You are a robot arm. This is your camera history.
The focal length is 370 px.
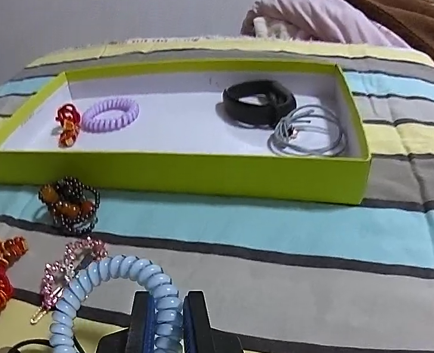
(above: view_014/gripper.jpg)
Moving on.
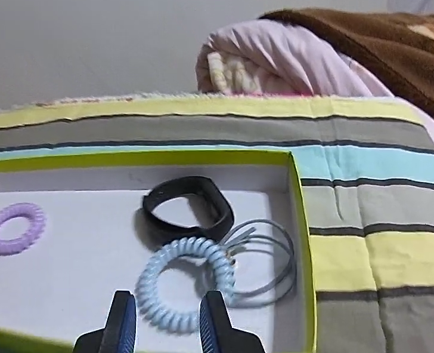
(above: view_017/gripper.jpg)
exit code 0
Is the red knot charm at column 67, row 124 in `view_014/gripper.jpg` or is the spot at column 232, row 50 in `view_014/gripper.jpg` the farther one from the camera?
As for the red knot charm at column 67, row 124 in `view_014/gripper.jpg` and the spot at column 232, row 50 in `view_014/gripper.jpg`, the farther away is the spot at column 232, row 50 in `view_014/gripper.jpg`.
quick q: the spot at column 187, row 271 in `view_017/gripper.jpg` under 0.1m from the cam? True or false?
false
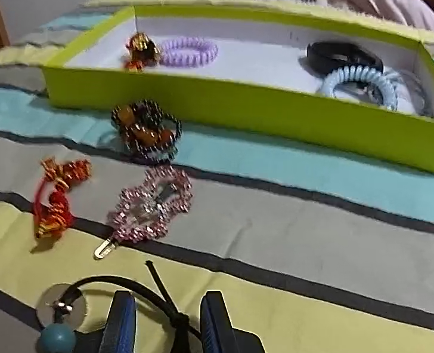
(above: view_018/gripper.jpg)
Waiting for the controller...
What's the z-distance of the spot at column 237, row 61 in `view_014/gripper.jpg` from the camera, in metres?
The spot at column 237, row 61 in `view_014/gripper.jpg` appears at a camera distance of 0.331m.
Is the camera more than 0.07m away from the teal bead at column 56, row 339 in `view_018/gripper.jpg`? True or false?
true
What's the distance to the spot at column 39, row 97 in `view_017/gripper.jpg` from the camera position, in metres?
The camera is separated from the spot at column 39, row 97 in `view_017/gripper.jpg` by 1.210m.
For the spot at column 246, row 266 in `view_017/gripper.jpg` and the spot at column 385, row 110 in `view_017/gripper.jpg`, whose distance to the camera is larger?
Comparing the spot at column 246, row 266 in `view_017/gripper.jpg` with the spot at column 385, row 110 in `view_017/gripper.jpg`, the object at greater depth is the spot at column 385, row 110 in `view_017/gripper.jpg`.
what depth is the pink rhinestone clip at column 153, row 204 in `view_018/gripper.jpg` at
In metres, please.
The pink rhinestone clip at column 153, row 204 in `view_018/gripper.jpg` sits 0.172m from the camera.
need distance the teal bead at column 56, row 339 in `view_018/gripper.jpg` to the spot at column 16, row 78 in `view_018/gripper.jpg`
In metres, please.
distance from the teal bead at column 56, row 339 in `view_018/gripper.jpg` to the spot at column 16, row 78 in `view_018/gripper.jpg` is roughly 0.265m
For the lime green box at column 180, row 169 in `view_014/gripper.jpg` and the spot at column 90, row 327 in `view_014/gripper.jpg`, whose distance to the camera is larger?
Ranking the lime green box at column 180, row 169 in `view_014/gripper.jpg` and the spot at column 90, row 327 in `view_014/gripper.jpg` by depth, the farther comes out as the lime green box at column 180, row 169 in `view_014/gripper.jpg`.
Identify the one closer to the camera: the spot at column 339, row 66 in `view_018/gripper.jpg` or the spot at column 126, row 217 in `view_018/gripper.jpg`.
When the spot at column 339, row 66 in `view_018/gripper.jpg` and the spot at column 126, row 217 in `view_018/gripper.jpg` are compared by distance to the camera, the closer is the spot at column 126, row 217 in `view_018/gripper.jpg`.
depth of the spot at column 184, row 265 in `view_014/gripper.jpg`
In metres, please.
Relative to the camera, the spot at column 184, row 265 in `view_014/gripper.jpg` sits at a depth of 0.193m.
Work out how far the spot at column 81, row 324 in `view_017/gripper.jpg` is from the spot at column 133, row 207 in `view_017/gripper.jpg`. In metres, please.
The straight-line distance between the spot at column 81, row 324 in `view_017/gripper.jpg` and the spot at column 133, row 207 in `view_017/gripper.jpg` is 0.099m.
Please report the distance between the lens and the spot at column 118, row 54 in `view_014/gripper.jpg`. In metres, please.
The spot at column 118, row 54 in `view_014/gripper.jpg` lies at roughly 0.465m from the camera.
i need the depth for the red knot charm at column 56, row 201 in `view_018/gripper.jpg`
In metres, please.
Measured from the camera, the red knot charm at column 56, row 201 in `view_018/gripper.jpg` is 0.166m away.
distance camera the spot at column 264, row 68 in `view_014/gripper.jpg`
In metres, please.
From where the picture was taken, the spot at column 264, row 68 in `view_014/gripper.jpg` is about 0.329m away.
